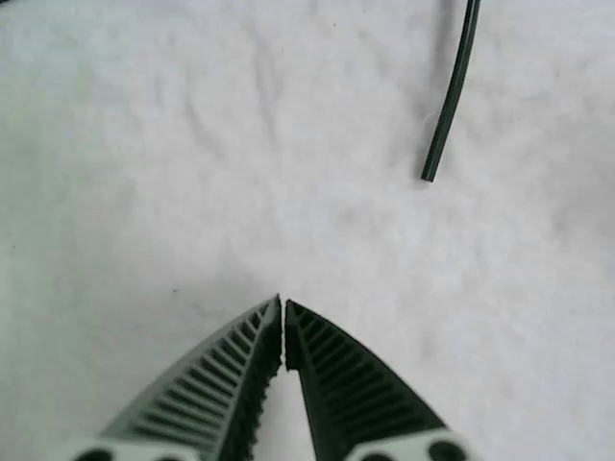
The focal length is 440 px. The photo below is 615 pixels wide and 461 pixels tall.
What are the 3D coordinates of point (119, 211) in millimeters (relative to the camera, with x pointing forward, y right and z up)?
(159, -66, 5)

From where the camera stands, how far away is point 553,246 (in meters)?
0.16

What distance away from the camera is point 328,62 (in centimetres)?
16.4

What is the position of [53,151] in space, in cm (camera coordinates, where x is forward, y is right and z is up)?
(16.2, -9.1, 2.8)

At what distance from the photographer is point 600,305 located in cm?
15.6

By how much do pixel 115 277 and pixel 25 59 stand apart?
89mm

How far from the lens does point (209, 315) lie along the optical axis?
157mm

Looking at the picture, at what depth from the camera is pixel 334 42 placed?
0.17 m

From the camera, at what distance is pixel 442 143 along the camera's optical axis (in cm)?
16.0

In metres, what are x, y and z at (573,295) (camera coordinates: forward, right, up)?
(0.156, 0.098, -0.025)

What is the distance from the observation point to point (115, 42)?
164 millimetres

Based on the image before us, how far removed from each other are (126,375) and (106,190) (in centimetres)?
6.7

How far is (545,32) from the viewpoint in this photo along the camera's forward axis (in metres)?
0.16

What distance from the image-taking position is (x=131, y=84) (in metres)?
0.16

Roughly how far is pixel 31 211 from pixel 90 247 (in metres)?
0.03

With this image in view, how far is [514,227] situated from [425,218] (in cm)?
3.2

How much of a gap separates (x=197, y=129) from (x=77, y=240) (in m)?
0.06

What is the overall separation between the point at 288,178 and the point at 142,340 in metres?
0.08
